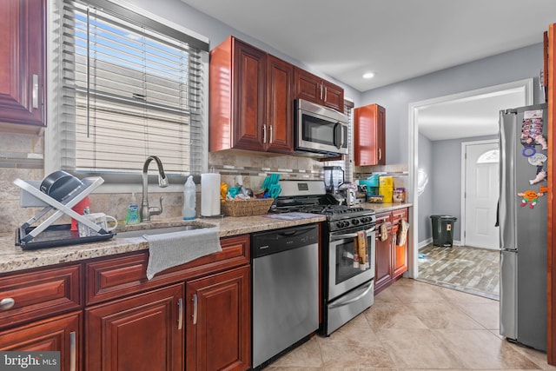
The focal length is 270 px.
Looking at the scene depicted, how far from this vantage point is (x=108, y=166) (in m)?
1.77

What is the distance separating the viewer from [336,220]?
220 centimetres

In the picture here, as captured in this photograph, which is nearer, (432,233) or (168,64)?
(168,64)

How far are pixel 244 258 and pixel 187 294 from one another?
375mm

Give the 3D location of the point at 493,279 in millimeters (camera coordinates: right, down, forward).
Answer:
(2747, 1194, 3482)

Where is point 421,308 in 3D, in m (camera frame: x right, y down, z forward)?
(1.42, 1.21, 2.70)

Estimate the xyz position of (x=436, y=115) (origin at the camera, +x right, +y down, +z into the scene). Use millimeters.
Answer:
(2489, -1105, 4297)

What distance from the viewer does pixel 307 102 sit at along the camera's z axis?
2.52 metres

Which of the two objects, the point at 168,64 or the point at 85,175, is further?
the point at 168,64

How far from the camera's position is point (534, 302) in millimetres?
1994

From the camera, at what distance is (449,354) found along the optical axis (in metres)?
1.97

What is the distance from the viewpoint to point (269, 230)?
174 cm

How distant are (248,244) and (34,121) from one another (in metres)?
1.19

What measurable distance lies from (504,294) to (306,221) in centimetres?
166

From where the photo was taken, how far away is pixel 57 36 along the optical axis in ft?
5.10

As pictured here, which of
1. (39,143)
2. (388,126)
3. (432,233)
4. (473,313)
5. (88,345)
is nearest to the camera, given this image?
(88,345)

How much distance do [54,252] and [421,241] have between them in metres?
5.79

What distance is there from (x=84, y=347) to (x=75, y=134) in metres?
1.19

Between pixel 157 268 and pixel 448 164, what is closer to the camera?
pixel 157 268

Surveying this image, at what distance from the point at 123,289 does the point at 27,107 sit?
2.97ft

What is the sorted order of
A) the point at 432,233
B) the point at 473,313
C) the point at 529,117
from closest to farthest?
1. the point at 529,117
2. the point at 473,313
3. the point at 432,233

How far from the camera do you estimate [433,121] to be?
15.3 feet

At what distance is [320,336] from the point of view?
7.16 feet
